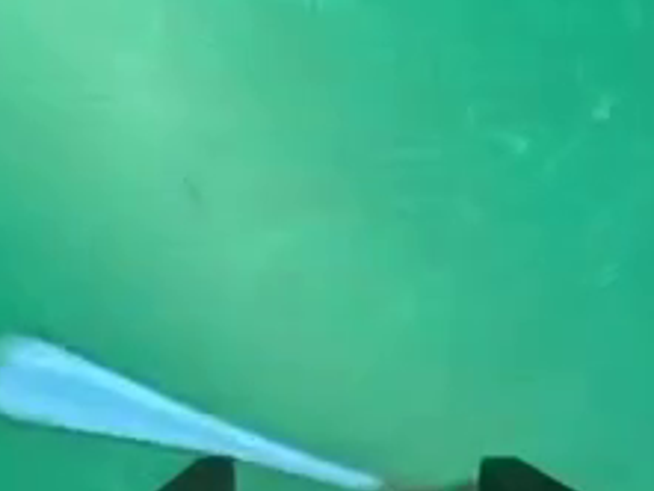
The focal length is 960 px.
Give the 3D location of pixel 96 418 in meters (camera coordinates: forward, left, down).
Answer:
(0.216, 0.053, 0.040)

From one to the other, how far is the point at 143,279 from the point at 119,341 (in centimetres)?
1.5

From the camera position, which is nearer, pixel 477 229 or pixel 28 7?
pixel 28 7

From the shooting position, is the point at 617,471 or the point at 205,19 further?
the point at 617,471

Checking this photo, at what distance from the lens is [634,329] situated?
268mm

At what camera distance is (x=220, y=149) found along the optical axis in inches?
8.98

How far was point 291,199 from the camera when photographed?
23.4cm

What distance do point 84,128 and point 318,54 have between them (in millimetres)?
59

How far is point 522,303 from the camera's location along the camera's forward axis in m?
0.26

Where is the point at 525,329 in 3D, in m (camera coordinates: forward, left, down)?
(0.256, -0.052, 0.023)

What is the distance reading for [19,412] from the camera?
21.0 centimetres

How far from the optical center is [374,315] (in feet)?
0.79

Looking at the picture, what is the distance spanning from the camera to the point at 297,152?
9.24 inches

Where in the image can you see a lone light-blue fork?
(113,403)

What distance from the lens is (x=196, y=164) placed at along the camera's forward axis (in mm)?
226

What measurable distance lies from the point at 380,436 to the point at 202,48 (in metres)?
0.10

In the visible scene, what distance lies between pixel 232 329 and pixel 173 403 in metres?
0.02

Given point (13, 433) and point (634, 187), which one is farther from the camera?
point (634, 187)
